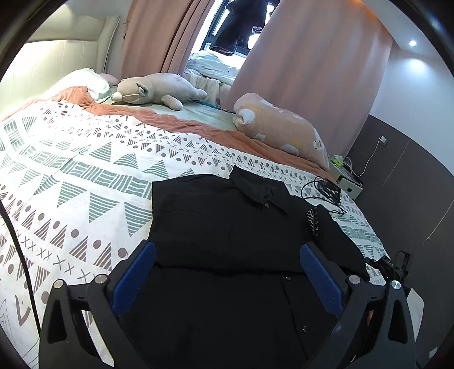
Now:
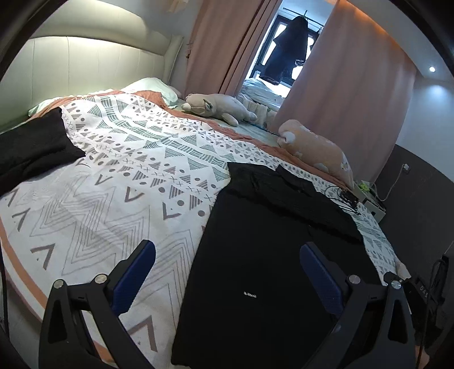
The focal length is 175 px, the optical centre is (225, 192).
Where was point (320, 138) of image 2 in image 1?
[286, 113]
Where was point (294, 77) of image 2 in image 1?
[250, 46]
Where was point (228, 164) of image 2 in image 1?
[153, 186]
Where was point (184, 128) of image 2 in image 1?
[98, 134]
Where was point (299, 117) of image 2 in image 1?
[257, 90]
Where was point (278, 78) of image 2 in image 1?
[232, 48]
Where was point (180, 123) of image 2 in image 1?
[95, 126]
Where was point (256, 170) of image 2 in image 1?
[196, 191]
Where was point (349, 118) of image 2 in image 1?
[317, 88]
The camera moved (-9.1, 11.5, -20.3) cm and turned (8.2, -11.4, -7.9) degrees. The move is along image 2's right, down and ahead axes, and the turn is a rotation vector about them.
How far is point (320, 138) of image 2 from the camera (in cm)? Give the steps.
In image 1: (286, 113)
Lens distortion: too large to triangulate
Estimated depth ≈ 104.8 cm
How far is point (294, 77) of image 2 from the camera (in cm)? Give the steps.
In image 1: (250, 46)
Lens distortion: too large to triangulate
Estimated depth ≈ 175.3 cm
